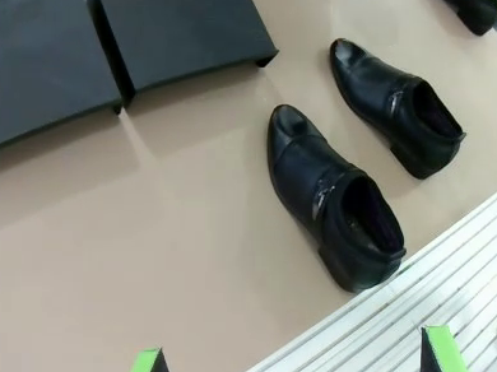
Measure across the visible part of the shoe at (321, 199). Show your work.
Actual span ≈ 10.0 cm
Edge pixels: (296, 217), (362, 171)
Span in the image = √((362 - 296)² + (217 - 171)²) = 80 px
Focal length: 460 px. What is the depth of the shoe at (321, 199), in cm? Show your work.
Depth = focal length × actual span / span in the image = 460 × 10.0 / 80 = 57.5 cm
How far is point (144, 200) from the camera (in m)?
0.534
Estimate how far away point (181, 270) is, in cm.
51.7
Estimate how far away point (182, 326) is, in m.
0.492
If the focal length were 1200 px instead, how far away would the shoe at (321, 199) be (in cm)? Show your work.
Depth = focal length × actual span / span in the image = 1200 × 10.0 / 80 = 150.0 cm
